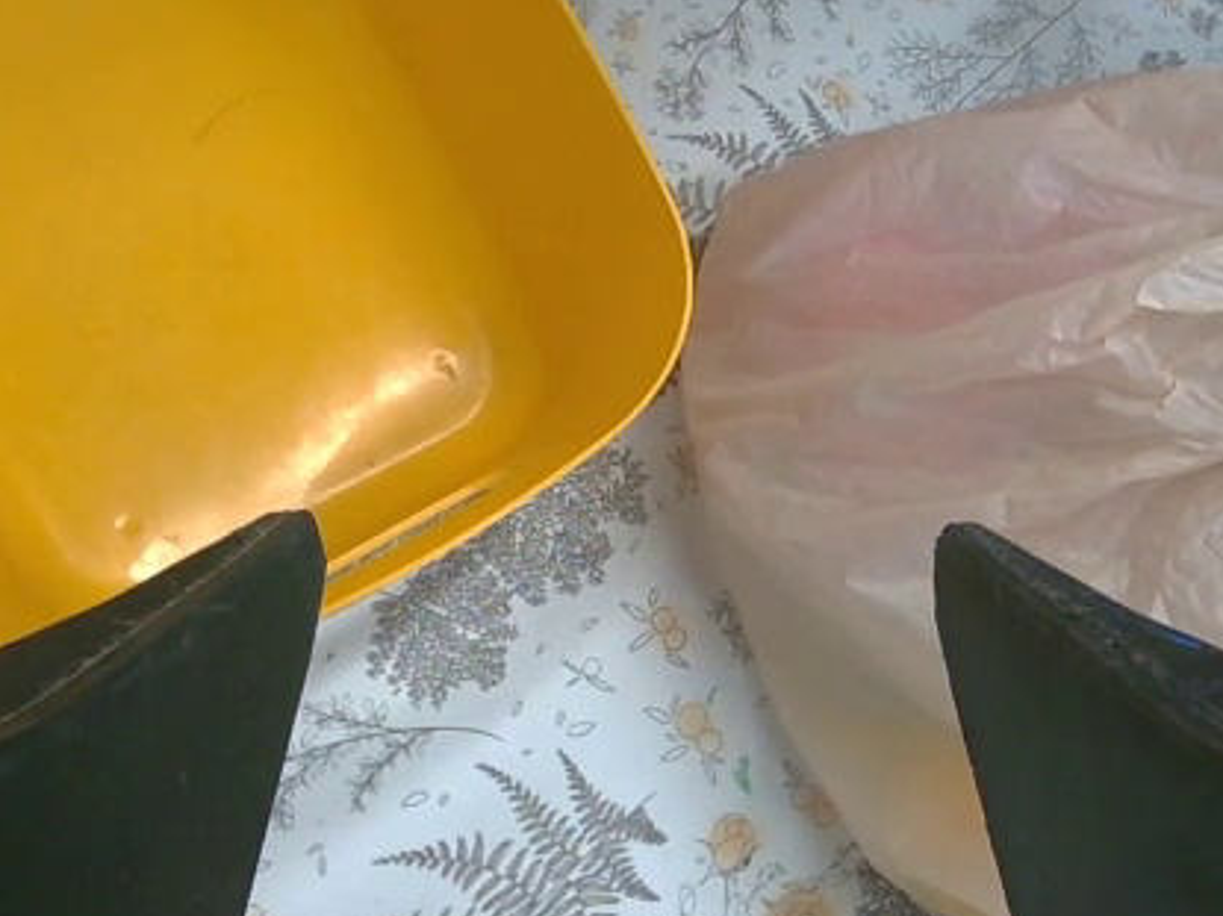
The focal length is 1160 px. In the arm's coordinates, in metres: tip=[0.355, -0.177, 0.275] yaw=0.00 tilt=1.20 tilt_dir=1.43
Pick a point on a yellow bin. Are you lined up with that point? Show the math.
Yellow bin: pixel (190, 181)
Where the gripper would land if lowered vertically: (361, 675)
Error right in the image ≈ -0.071 m
Error up in the image ≈ 0.160 m
Image right, in the arm's axes = (cos(yaw), sin(yaw)) = (cos(0.00), sin(0.00)) = (1.000, 0.000)
Image up, in the arm's axes = (-sin(yaw), cos(yaw)) = (0.000, 1.000)
Move = error right · image right + error up · image up = -0.071 · (1.000, 0.000) + 0.160 · (0.000, 1.000) = (-0.071, 0.160) m
New position = tip + move = (0.355, -0.177) + (-0.071, 0.160) = (0.284, -0.017) m
Distance to move = √((-0.071)² + 0.160²) = 0.175 m
Lined up (within 0.02 m)? 0.175 ≥ 0.02, so no
